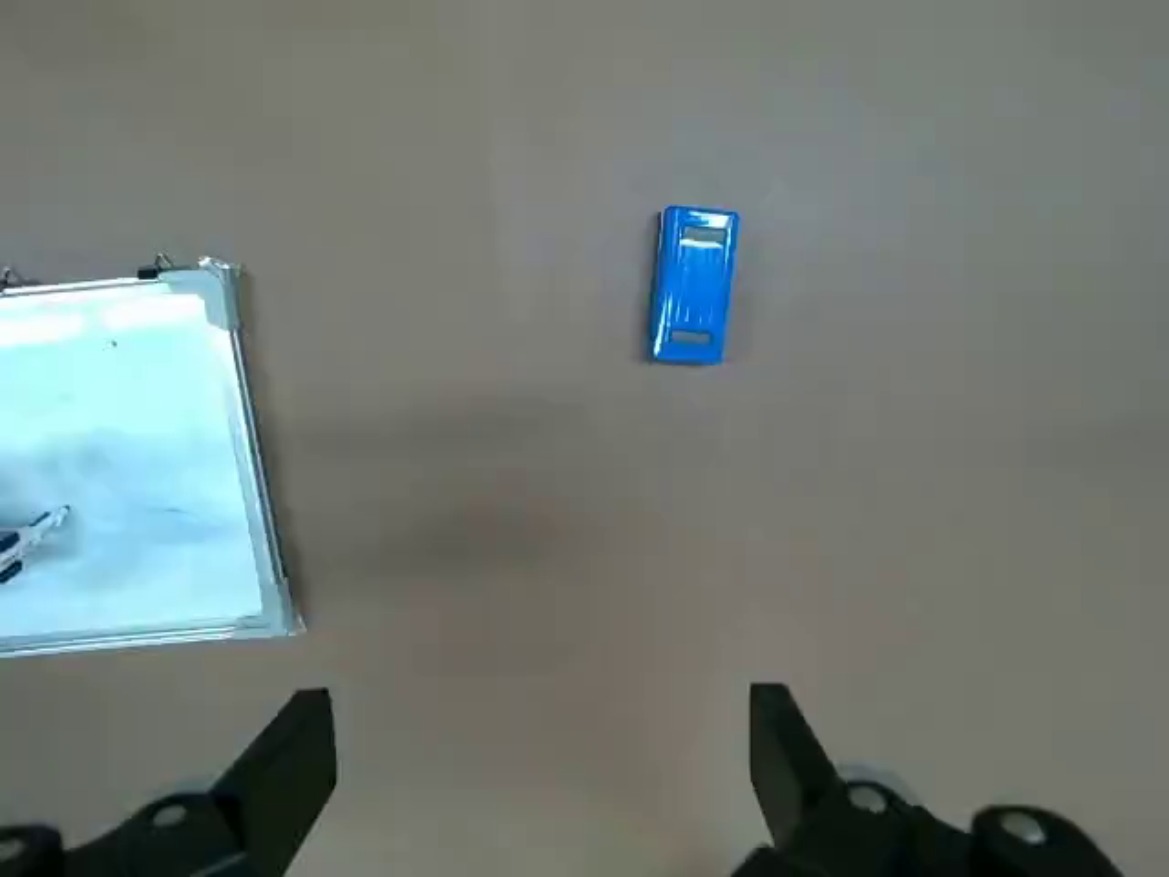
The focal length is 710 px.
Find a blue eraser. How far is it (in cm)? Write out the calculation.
Pixel: (700, 236)
Opposite edges: (684, 362), (701, 209)
Size in pixels = sqrt((701 - 684)**2 + (362 - 209)**2) = 154 px
Real size ~ 10.7 cm
Depth = focal length * real size / size in pixels = 710 * 10.7 / 154 = 49.3 cm
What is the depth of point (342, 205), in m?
0.523
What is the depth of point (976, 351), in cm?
54.3
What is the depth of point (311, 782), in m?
0.131
